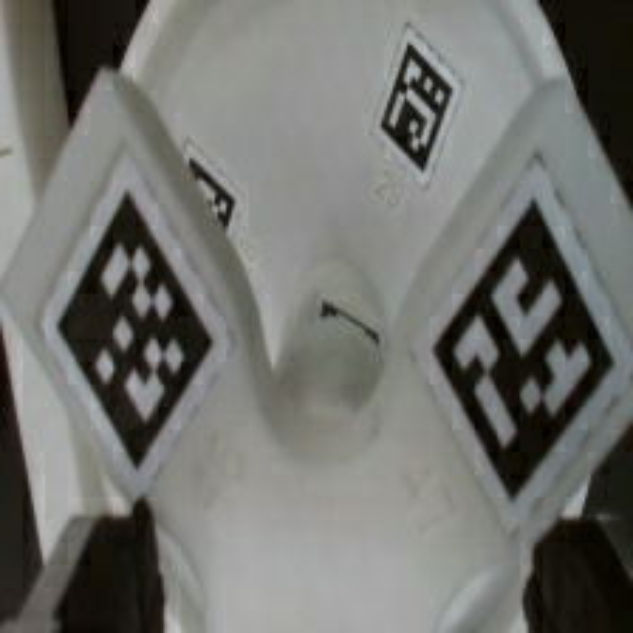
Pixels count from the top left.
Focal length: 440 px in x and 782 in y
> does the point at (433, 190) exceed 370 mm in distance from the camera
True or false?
False
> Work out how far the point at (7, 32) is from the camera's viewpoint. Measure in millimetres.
The point at (7, 32) sits about 159 mm away.
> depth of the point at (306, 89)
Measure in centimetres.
The point at (306, 89) sits about 17.6 cm away.
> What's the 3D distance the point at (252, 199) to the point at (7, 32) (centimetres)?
I get 9.3 cm.
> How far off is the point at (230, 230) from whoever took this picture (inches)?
Approximately 7.3 in.
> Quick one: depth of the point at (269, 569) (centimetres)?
Roughly 8.2 cm from the viewpoint.
